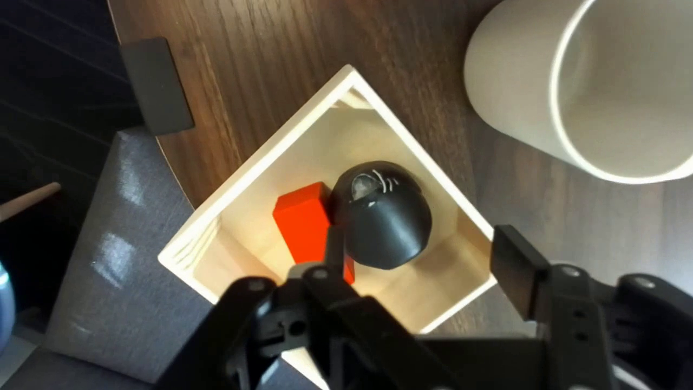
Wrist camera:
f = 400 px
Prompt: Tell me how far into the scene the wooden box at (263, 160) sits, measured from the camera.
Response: 179mm

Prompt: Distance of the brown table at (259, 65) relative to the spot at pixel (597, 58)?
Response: 187mm

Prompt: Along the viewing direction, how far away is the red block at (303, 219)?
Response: 229mm

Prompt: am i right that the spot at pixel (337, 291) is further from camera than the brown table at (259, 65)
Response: no

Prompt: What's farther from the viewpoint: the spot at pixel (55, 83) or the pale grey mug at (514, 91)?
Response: the spot at pixel (55, 83)

